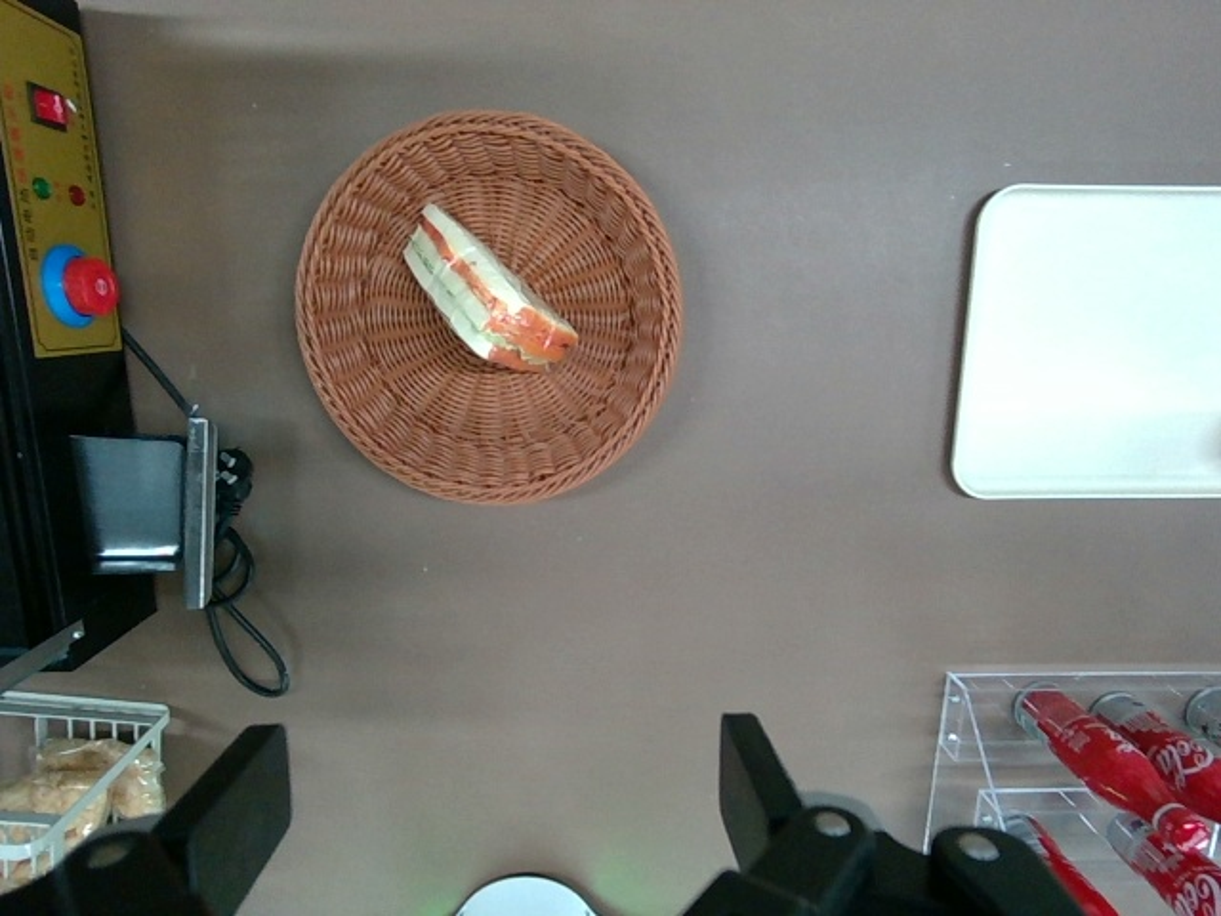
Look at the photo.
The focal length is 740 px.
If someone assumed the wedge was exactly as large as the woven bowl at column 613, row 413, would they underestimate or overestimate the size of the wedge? Overestimate
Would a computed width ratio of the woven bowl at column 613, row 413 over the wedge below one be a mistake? Yes
